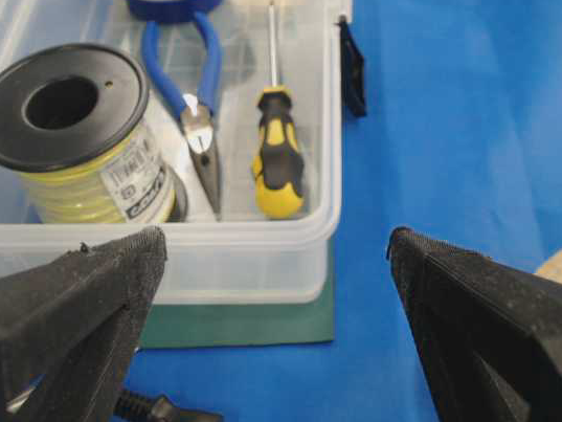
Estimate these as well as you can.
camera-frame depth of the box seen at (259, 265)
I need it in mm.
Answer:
about 296 mm
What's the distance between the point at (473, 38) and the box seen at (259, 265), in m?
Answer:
about 0.241 m
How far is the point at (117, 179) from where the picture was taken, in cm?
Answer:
about 30.7 cm
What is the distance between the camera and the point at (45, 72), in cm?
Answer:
about 31.5 cm
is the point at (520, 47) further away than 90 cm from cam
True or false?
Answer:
false
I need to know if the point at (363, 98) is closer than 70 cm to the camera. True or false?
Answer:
true
